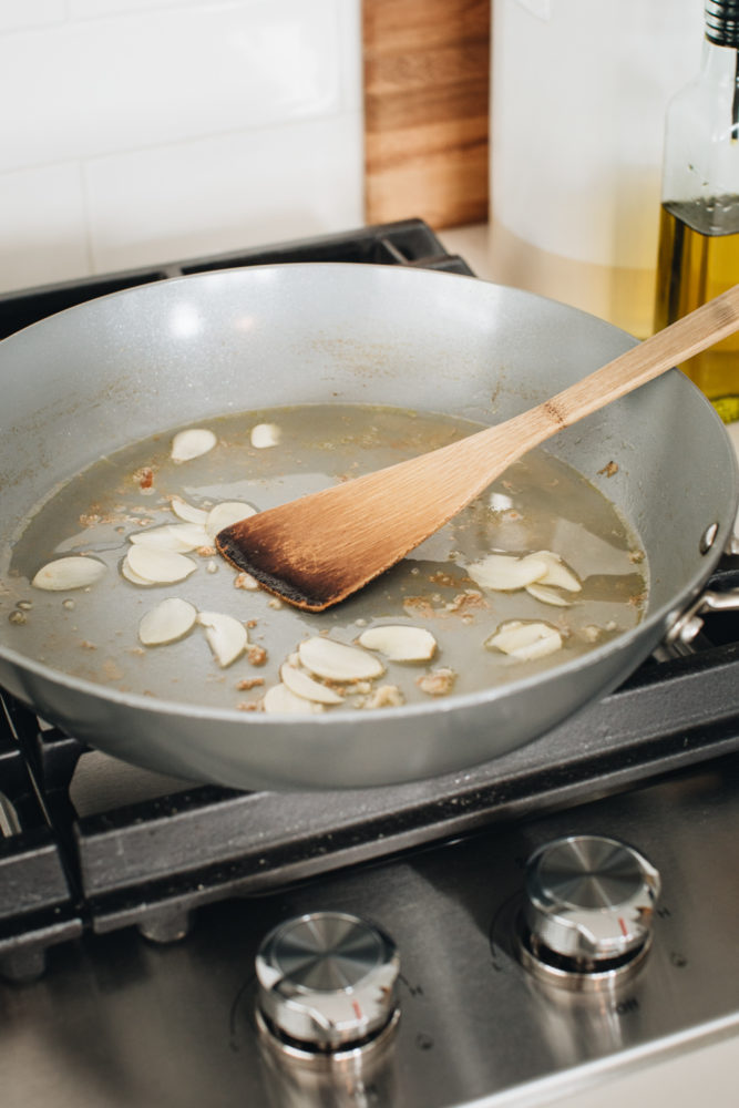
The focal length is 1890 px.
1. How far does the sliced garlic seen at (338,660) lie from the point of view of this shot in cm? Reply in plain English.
The distance from the camera to the sliced garlic seen at (338,660) comes out to 65.3 centimetres.
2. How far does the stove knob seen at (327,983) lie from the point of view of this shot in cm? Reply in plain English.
The distance from the camera to the stove knob seen at (327,983) comes out to 53.8 centimetres.
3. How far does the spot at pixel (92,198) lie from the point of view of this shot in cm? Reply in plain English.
The distance from the camera to the spot at pixel (92,198) comes out to 88.8 centimetres.
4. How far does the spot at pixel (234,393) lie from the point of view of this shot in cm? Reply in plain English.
The distance from the camera to the spot at pixel (234,393) comes out to 80.6 centimetres.
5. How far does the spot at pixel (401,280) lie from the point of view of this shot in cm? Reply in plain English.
The distance from the camera to the spot at pixel (401,280) comes out to 79.1 centimetres.
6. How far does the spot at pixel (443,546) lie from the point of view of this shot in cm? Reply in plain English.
The distance from the camera to the spot at pixel (443,546) comes out to 72.0 centimetres.
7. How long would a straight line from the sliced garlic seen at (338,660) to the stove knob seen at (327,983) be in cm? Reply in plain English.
The 3D distance between the sliced garlic seen at (338,660) and the stove knob seen at (327,983) comes to 14.3 centimetres.
